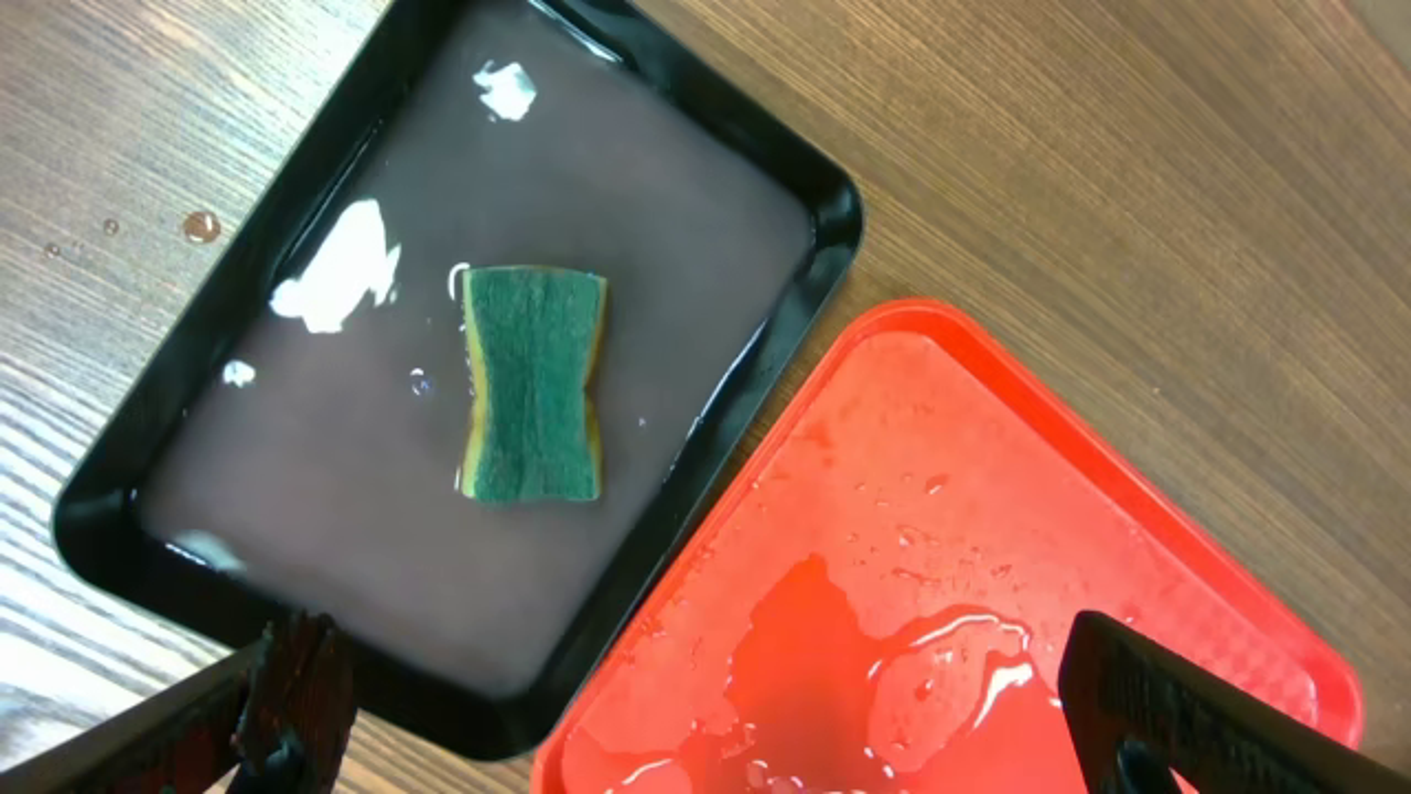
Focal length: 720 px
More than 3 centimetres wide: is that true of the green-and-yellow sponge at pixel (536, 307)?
Yes
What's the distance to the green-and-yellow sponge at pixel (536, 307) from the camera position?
27.0 centimetres
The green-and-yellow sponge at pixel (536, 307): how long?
8.9 centimetres
